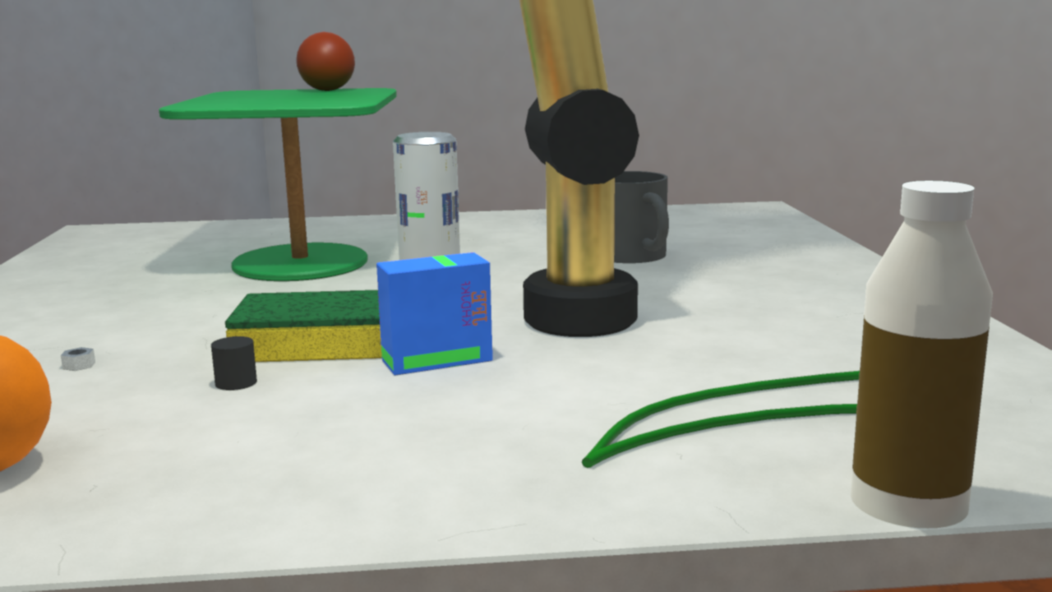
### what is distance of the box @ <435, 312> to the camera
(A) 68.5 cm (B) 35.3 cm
A

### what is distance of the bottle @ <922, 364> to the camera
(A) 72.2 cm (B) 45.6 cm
B

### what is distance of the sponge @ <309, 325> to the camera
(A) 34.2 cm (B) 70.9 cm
B

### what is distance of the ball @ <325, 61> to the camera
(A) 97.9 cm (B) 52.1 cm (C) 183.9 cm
A

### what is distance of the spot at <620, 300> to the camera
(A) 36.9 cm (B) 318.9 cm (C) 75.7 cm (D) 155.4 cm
C

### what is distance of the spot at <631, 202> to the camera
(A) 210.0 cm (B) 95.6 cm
B

